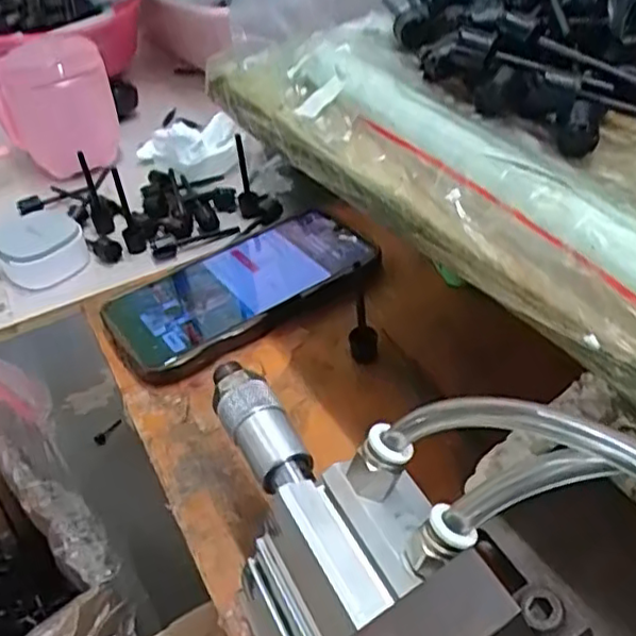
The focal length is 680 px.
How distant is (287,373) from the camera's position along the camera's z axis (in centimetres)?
37.2

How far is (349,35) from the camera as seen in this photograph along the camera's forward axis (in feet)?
1.076

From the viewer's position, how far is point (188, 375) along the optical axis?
37.2 cm

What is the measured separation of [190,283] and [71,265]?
0.308 ft

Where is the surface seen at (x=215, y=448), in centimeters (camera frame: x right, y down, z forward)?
(-5.1, 6.5, 33.7)

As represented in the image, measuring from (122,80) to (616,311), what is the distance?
0.593m

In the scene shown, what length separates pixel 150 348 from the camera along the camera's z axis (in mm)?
376

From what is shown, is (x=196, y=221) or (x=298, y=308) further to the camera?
(x=196, y=221)

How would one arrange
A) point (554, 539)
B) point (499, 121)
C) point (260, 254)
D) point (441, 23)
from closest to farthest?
1. point (554, 539)
2. point (499, 121)
3. point (441, 23)
4. point (260, 254)

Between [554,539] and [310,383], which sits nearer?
[554,539]

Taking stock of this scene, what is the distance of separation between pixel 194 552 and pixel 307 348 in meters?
0.128

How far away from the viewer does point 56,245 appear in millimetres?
442

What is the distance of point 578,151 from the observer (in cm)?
24.5

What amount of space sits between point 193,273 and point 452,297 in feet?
0.531

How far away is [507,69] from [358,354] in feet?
0.550

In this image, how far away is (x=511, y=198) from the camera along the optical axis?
217 mm

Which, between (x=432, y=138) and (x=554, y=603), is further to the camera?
(x=432, y=138)

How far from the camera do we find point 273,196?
1.648ft

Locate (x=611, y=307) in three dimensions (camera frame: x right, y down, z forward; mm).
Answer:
(80, -3, 186)

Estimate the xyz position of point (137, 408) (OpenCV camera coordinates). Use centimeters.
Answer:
(-9.8, 4.9, 36.8)

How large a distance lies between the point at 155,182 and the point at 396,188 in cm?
30.1

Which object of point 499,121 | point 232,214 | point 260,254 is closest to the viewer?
point 499,121

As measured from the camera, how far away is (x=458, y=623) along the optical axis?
6.38 inches
